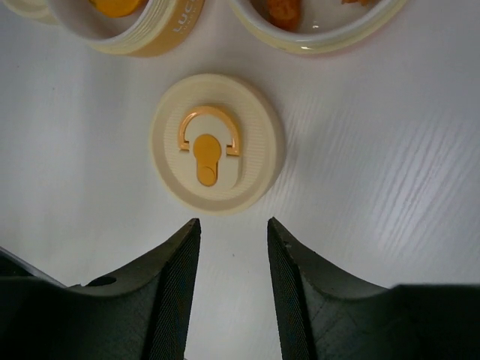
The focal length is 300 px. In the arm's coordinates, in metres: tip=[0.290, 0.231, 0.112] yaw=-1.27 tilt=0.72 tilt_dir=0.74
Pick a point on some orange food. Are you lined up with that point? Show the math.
Orange food: at (286, 11)
Spot straight below the gripper: (275, 183)
Error right in the picture: about 0.009 m
Error up in the picture: about 0.114 m
Picture right, in the arm's axes = (cos(yaw), sin(yaw)) = (cos(-1.27), sin(-1.27)) = (0.296, -0.955)
Picture up, in the arm's axes = (-sin(yaw), cos(yaw)) = (0.955, 0.296)
Move = error right * picture right + error up * picture up = 0.009 * (0.296, -0.955) + 0.114 * (0.955, 0.296) = (0.112, 0.025) m
Goal = tip + move = (0.290, 0.231) + (0.112, 0.025) = (0.402, 0.256) m
Distance to move = sqrt(0.112^2 + 0.025^2) = 0.115 m
Lined up (within 0.02 m)? 0.115 >= 0.02, so no
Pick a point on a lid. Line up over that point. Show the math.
Lid: at (217, 142)
Spot straight below the gripper: (275, 183)
Error right in the picture: about -0.045 m
Error up in the picture: about 0.031 m
Picture right, in the arm's axes = (cos(yaw), sin(yaw)) = (cos(-1.27), sin(-1.27)) = (0.296, -0.955)
Picture up, in the arm's axes = (-sin(yaw), cos(yaw)) = (0.955, 0.296)
Move = error right * picture right + error up * picture up = -0.045 * (0.296, -0.955) + 0.031 * (0.955, 0.296) = (0.016, 0.052) m
Goal = tip + move = (0.290, 0.231) + (0.016, 0.052) = (0.306, 0.283) m
Distance to move = sqrt(0.016^2 + 0.052^2) = 0.054 m
Lined up before moving (within 0.02 m)? 0.054 >= 0.02, so no
